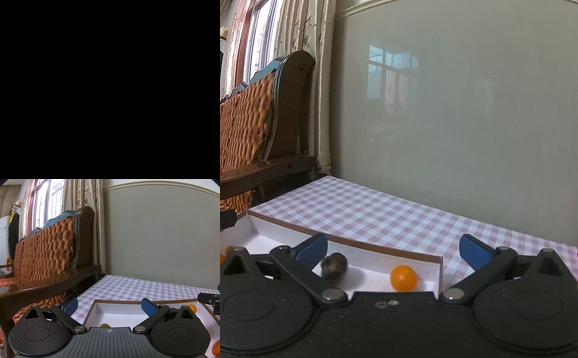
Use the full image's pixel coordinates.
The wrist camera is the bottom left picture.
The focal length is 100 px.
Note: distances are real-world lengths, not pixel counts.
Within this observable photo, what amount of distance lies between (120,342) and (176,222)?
0.54 metres

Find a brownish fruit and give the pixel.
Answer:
(104, 325)

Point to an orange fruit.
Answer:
[192,308]

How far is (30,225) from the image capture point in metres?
1.17

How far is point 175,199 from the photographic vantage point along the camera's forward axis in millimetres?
332

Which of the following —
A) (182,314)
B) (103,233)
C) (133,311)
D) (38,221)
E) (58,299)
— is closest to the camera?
(182,314)

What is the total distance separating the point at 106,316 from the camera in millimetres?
258

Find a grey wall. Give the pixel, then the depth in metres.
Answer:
(165,241), 0.435 metres

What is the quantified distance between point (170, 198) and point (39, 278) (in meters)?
0.93

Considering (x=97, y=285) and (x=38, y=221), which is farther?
(x=38, y=221)

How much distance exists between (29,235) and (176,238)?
1335 millimetres

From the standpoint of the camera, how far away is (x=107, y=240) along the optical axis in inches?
22.92

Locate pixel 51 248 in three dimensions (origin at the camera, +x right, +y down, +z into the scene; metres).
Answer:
(-0.350, -0.154, 0.526)

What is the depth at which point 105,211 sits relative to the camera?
529 mm

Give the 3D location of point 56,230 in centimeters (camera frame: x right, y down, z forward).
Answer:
(-31.8, -25.7, 51.0)

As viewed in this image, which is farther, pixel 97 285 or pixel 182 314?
pixel 97 285

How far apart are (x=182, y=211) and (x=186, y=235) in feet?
0.41

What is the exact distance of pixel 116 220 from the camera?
518 millimetres

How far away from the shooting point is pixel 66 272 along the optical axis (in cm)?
41.8

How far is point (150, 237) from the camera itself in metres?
0.47
